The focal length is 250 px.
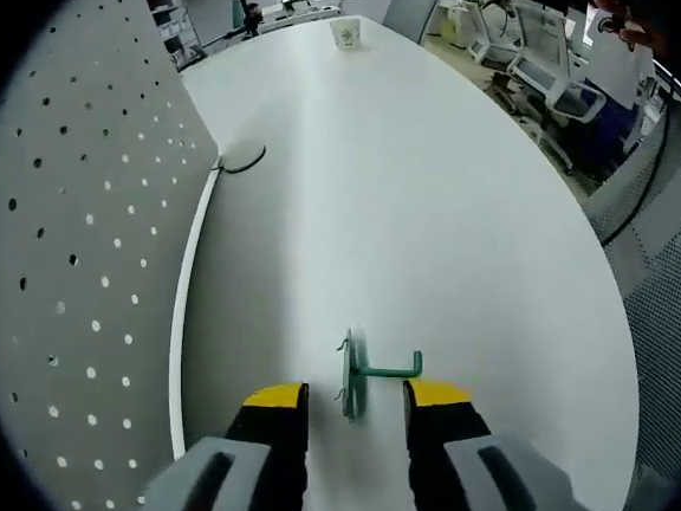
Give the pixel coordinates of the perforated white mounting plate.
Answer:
[64,262]

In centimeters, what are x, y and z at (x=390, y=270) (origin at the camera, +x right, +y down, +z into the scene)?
(3.1, 0.9, 15.1)

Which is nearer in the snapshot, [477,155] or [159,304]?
[159,304]

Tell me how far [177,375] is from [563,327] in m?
0.268

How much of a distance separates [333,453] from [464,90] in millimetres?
416

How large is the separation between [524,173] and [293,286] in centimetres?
22.2

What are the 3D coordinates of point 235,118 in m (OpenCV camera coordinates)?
(-0.156, -0.201, 0.305)

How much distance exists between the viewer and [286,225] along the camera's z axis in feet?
0.599

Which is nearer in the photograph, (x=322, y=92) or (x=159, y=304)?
(x=159, y=304)

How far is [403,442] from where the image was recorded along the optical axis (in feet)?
0.330

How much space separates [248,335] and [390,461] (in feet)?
0.370

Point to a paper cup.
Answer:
(345, 32)

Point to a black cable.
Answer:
(245, 168)

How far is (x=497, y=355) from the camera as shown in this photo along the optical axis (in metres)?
0.114

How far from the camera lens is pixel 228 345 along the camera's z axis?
0.143 meters

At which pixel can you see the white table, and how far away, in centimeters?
(443, 213), 16.6 centimeters

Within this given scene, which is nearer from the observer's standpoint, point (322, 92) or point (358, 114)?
point (358, 114)

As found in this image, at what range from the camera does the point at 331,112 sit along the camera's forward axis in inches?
10.20

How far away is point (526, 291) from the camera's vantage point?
127 millimetres

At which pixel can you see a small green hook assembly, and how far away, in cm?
[369, 372], 11.8 cm

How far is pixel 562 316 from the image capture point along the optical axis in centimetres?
11.3

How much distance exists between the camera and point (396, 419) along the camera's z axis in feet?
0.355
